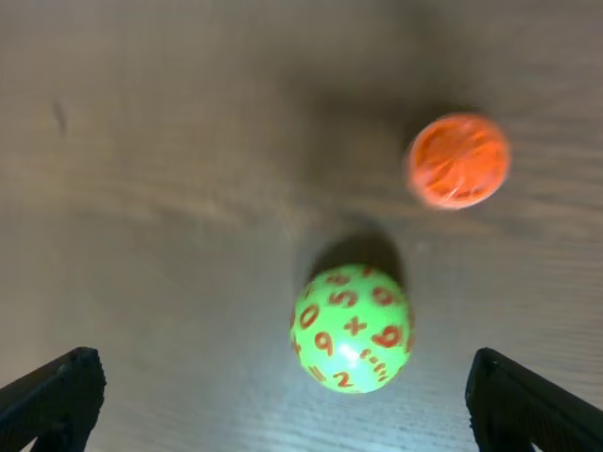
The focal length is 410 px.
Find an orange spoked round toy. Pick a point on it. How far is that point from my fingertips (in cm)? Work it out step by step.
Where the fingertips would meet: at (273, 370), depth ≈ 9.5 cm
Orange spoked round toy: at (457, 158), depth ≈ 22.5 cm
Ahead = object depth - fingertip depth = 22.5 - 9.5 = 13.0 cm
Right of the fingertips ≈ 10.1 cm
Down from the fingertips ≈ -7.1 cm
Distance = √(ahead² + right² + down²) = √(13.0² + 10.1² + (-7.1)²) = 17.9 cm
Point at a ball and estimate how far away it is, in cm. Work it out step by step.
Position in the image: (352, 328)
Edges: (352, 265), (352, 392)
Apparent size = 392 - 265 = 127 px
Physical size ≈ 6.3 cm
Distance from the camera = focal length · physical size / apparent size = 410 · 6.3 / 127 = 20.3 cm
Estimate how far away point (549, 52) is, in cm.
24.5
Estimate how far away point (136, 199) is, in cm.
29.3
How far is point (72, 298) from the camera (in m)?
0.297
